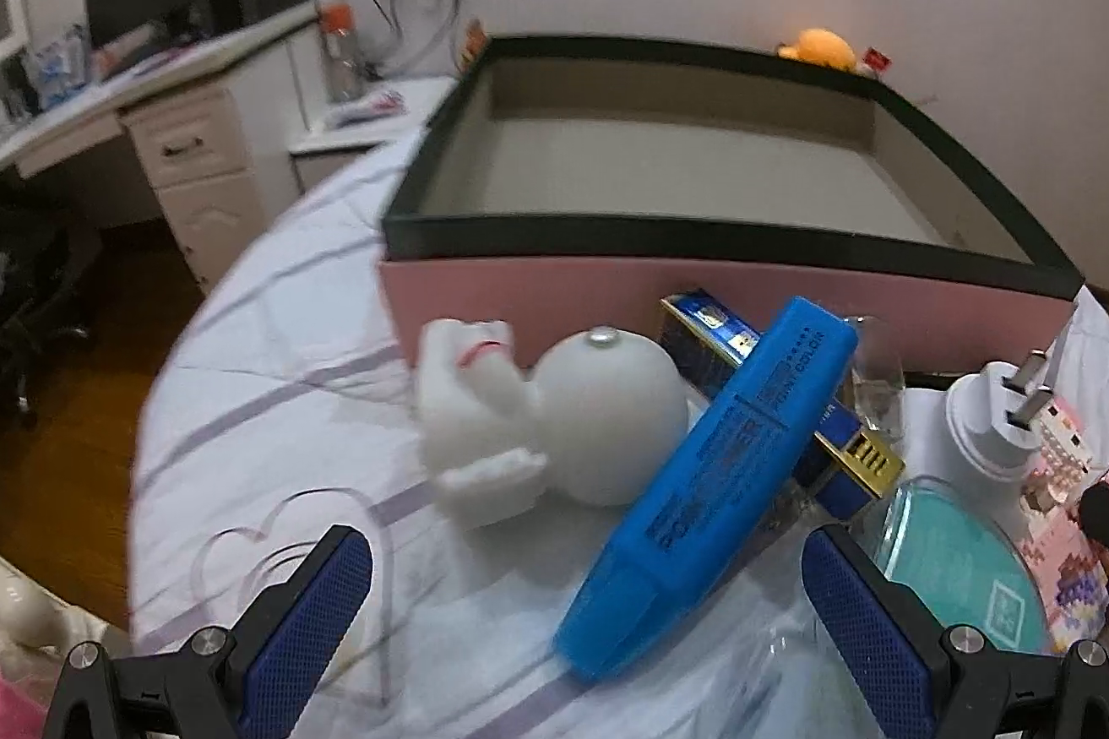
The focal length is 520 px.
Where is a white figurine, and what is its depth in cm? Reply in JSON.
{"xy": [601, 415], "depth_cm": 10.7}
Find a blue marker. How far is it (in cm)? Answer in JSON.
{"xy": [676, 540], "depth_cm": 10.2}
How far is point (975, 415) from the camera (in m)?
0.115
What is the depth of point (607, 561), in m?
0.106
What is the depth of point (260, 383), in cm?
16.3
